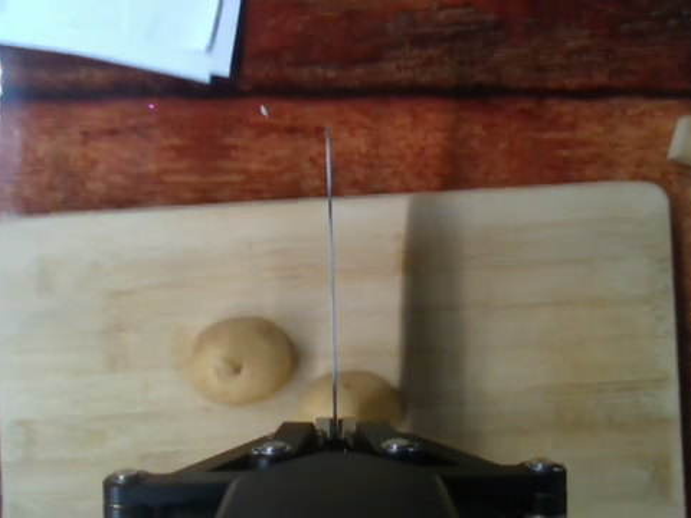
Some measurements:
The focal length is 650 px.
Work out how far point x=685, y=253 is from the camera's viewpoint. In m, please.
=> 0.335 meters.
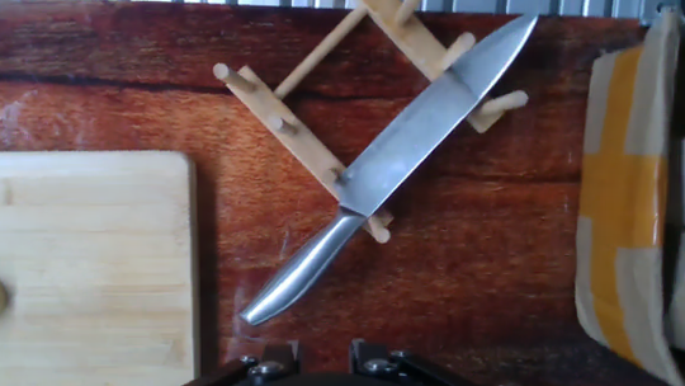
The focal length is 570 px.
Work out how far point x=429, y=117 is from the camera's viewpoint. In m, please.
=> 0.405 meters.
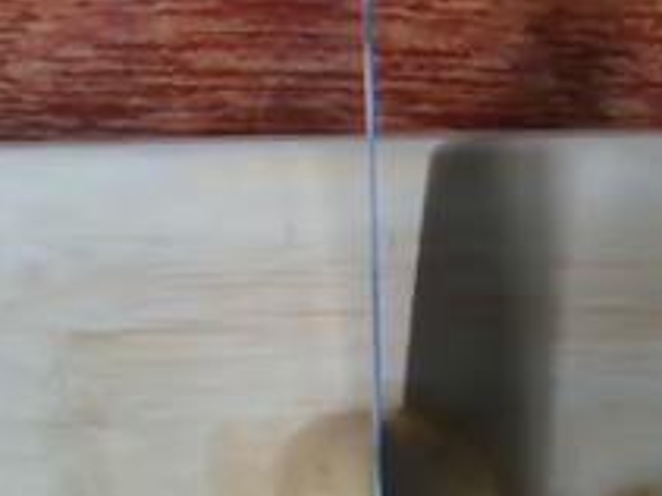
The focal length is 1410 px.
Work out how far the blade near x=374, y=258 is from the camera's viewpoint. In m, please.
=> 0.291 meters.
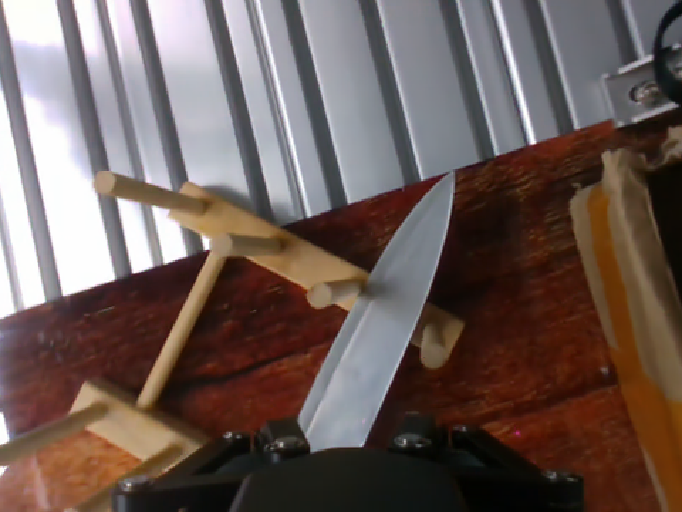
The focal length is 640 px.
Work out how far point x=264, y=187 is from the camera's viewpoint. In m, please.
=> 0.338 meters.
